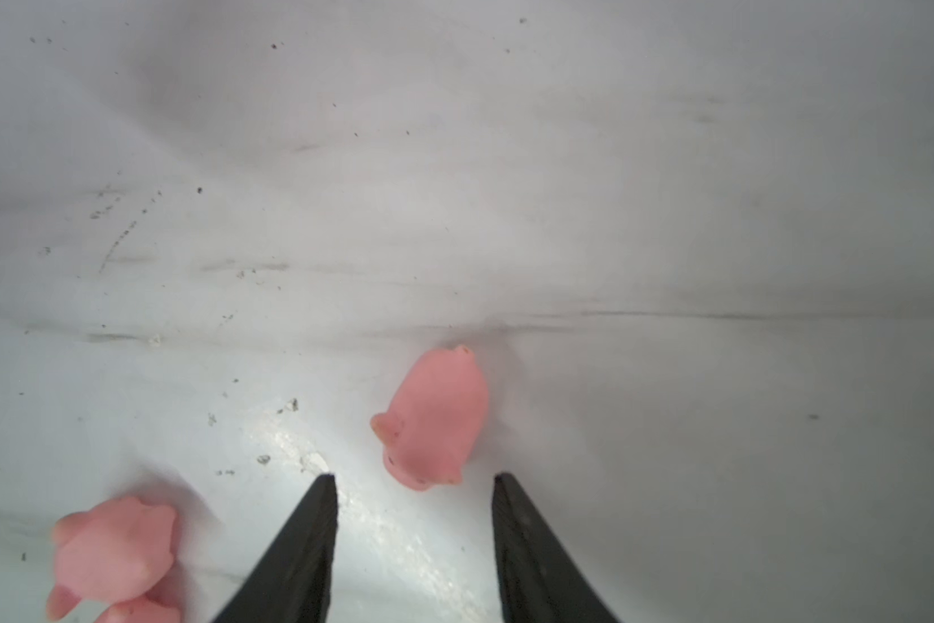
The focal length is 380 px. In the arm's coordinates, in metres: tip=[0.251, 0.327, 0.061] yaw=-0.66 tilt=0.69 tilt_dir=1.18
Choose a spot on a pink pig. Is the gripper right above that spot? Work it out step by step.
Pink pig: pixel (114, 556)
Where the gripper would land: (431, 472)
Offset right in the image ≈ -0.118 m
Offset up in the image ≈ -0.034 m
Image right, in the arm's axes = (cos(yaw), sin(yaw)) = (cos(-0.66), sin(-0.66)) = (0.790, -0.613)
Image up, in the arm's axes = (-sin(yaw), cos(yaw)) = (0.613, 0.790)
Move = offset right · image right + offset up · image up = -0.118 · (0.790, -0.613) + (-0.034) · (0.613, 0.790) = (-0.114, 0.045) m
New position = tip + move = (0.251, 0.327) + (-0.114, 0.045) = (0.137, 0.372) m
Distance to move = √((-0.114)² + 0.045²) = 0.123 m
Lined up (within 0.02 m)? 0.123 ≥ 0.02, so no
